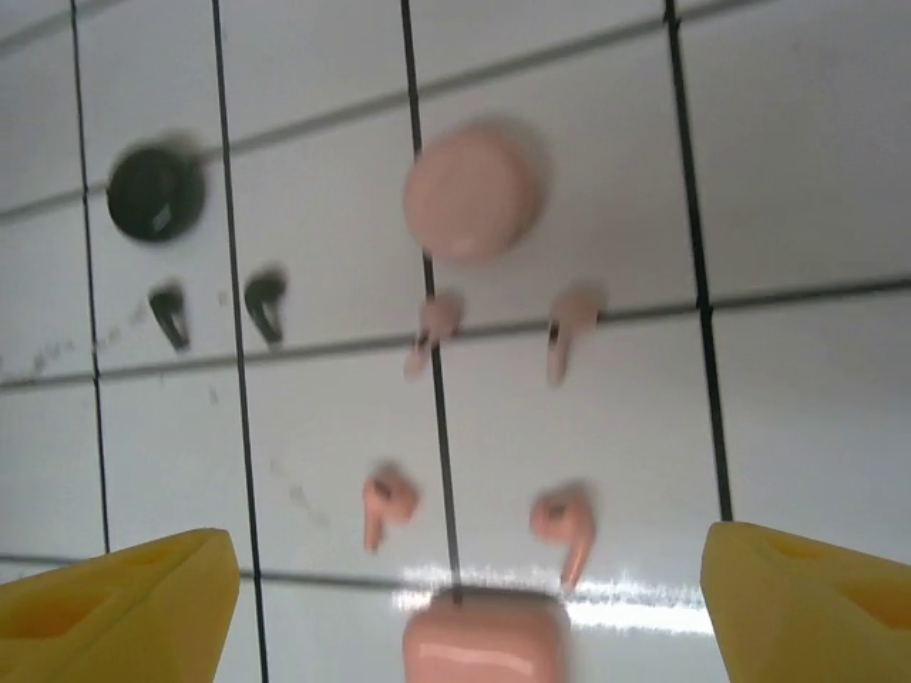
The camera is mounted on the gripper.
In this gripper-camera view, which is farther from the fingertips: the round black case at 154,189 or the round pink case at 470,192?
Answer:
The round black case.
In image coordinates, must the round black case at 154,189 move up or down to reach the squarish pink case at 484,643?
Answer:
Down.
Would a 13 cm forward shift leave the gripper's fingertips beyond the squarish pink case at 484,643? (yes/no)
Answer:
Yes.
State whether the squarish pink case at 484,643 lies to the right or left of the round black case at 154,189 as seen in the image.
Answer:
Right.
